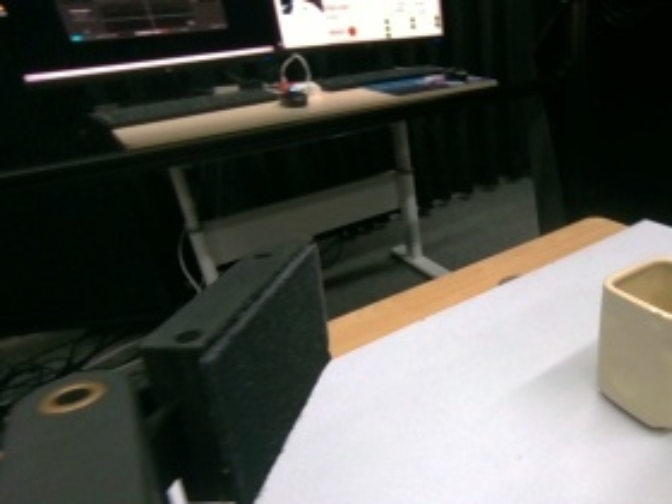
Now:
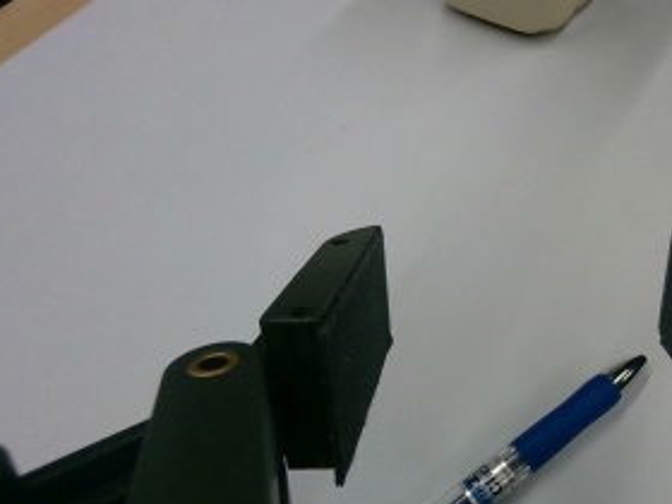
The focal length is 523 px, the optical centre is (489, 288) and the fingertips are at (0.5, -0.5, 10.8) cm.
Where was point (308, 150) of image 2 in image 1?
[492, 465]
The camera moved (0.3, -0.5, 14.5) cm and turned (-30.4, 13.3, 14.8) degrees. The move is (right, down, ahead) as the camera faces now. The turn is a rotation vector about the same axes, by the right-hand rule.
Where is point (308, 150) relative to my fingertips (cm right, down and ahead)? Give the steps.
In image 1: (492, 465)
Lens distortion: small
With the camera's turn undone = (492, 465) rotated by (30.4, -13.3, -14.8) degrees = (378, 192)
Parallax in x = 378 - 308 = 70 px
Pixels from centre = 378 - 489 = -111 px
Depth = (focal length × move right - pixels from centre × move ahead) / parallax = (523 × 0.3 - (-111) × 14.5) / 70 = (156.9 - (-1609.5)) / 70 = 1766.4 / 70 = 25.2 cm
Right of the camera = (x - centre x) × depth / focal length = (308 - 489) × 25.2 / 523 = -8.7 cm
Down from the camera = (y - centre y) × depth / focal length = (150 - 288) × 25.2 / 523 = -6.6 cm
From the fingertips = (right, down, depth) - fingertips = (-8.7, -6.6, 25.2) - (0.5, -0.5, 10.8) = (-9.2, -6.1, 14.4) cm
Between the fingers? no
